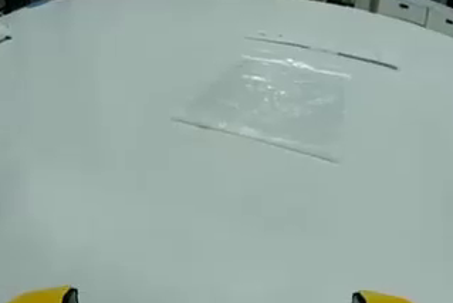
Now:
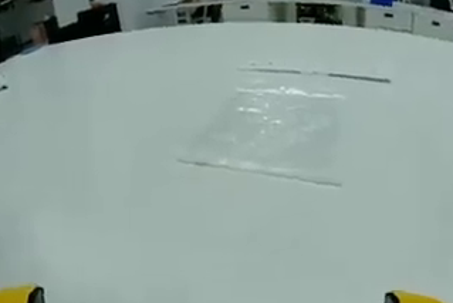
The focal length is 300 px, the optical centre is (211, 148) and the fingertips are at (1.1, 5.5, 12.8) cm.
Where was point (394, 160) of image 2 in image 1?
[395, 145]
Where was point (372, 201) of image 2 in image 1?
[370, 183]
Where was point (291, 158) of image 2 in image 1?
[293, 130]
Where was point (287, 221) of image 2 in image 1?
[283, 192]
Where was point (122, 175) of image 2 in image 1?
[121, 131]
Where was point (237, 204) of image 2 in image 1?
[235, 169]
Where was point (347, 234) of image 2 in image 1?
[342, 212]
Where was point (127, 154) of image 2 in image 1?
[127, 110]
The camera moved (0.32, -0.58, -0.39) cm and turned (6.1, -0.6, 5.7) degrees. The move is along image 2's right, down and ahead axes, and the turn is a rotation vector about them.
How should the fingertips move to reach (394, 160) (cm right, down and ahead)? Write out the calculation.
Match in image 1: (395, 145)
Lens distortion: too large to triangulate
Depth by eye ≈ 28.2 cm
Right of the camera ≈ 19.8 cm
Down from the camera ≈ 1.3 cm
From the fingertips = (right, down, depth) - fingertips = (19.8, 1.3, 28.2) - (1.1, 5.5, 12.8) = (18.7, -4.2, 15.4) cm
Is that point where the fingertips would close? no
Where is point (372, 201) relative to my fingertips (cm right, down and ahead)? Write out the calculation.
Match in image 1: (370, 183)
Lens distortion: too large to triangulate
Depth by eye ≈ 23.7 cm
Right of the camera ≈ 14.3 cm
Down from the camera ≈ 4.7 cm
From the fingertips = (right, down, depth) - fingertips = (14.3, 4.7, 23.7) - (1.1, 5.5, 12.8) = (13.2, -0.8, 10.9) cm
Is that point where the fingertips would close? no
